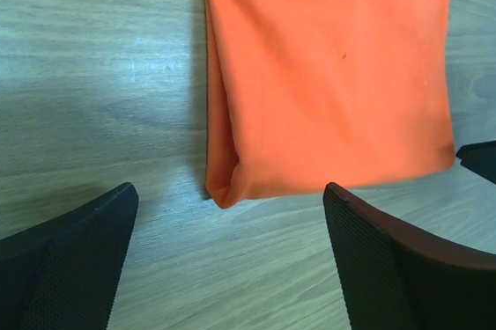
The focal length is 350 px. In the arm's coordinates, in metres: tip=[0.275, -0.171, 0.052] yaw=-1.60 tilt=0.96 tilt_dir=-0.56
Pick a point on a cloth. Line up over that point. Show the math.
Cloth: pixel (327, 22)
Spot straight below the gripper: (186, 178)
Offset right in the picture ≈ 0.089 m
Offset up in the picture ≈ 0.090 m
Picture right, in the arm's axes = (cos(yaw), sin(yaw)) = (cos(-1.60), sin(-1.60)) = (-0.029, -1.000)
Picture up, in the arm's axes = (-sin(yaw), cos(yaw)) = (1.000, -0.029)
Move = offset right × picture right + offset up × picture up = 0.089 × (-0.029, -1.000) + 0.090 × (1.000, -0.029) = (0.087, -0.092) m
Goal = tip + move = (0.275, -0.171) + (0.087, -0.092) = (0.362, -0.263) m
Distance to move = √(0.087² + (-0.092)²) = 0.127 m
Already lined up (within 0.02 m)? 0.127 ≥ 0.02, so no
